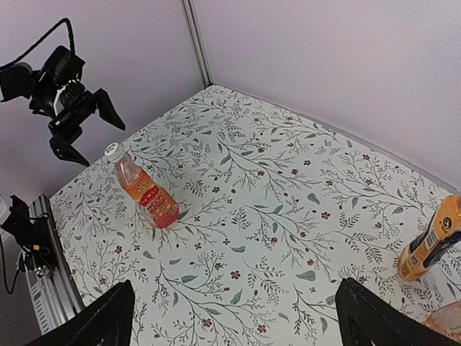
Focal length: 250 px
Q: The white cap @ 114,151 — depth?
[a] 37.7 centimeters
[b] 55.5 centimeters
[c] 120.0 centimeters
[d] 81.6 centimeters
A: [a]
Q: How far must I translate sideways so my jaws align with the bottle @ 159,208?
[a] left: 12.9 centimeters
[b] right: 12.9 centimeters
A: [a]
Q: From the wrist camera, does the white cap @ 114,151 show up left or right of the gripper?
[a] left
[b] right
A: [a]
